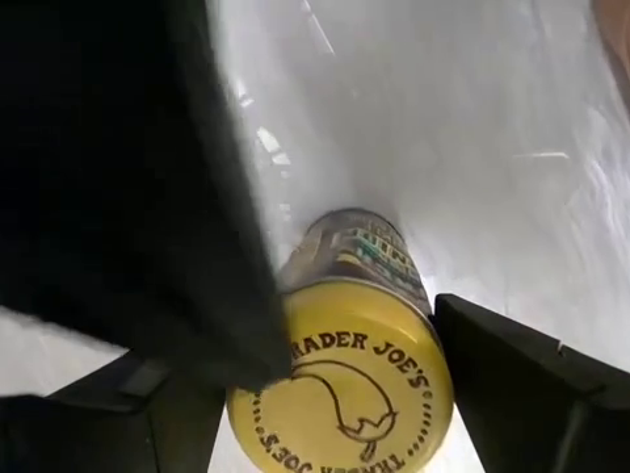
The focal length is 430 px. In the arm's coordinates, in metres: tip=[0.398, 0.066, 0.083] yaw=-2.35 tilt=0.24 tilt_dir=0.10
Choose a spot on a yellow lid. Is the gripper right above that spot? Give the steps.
Yellow lid: at (345, 386)
Going straight down, the gripper lands at: (342, 310)
Offset right in the image ≈ 0.003 m
Offset up in the image ≈ -0.009 m
Image right, in the arm's axes = (cos(yaw), sin(yaw)) = (cos(-2.35), sin(-2.35)) = (-0.703, -0.711)
Image up, in the arm's axes = (-sin(yaw), cos(yaw)) = (0.711, -0.703)
Move = offset right × image right + offset up × image up = 0.003 × (-0.703, -0.711) + (-0.009) × (0.711, -0.703) = (-0.009, 0.004) m
Target = tip + move = (0.398, 0.066) + (-0.009, 0.004) = (0.389, 0.070) m
Distance to move = √((-0.009)² + 0.004²) = 0.010 m
Lined up (within 0.02 m)? 0.010 < 0.02, so yes
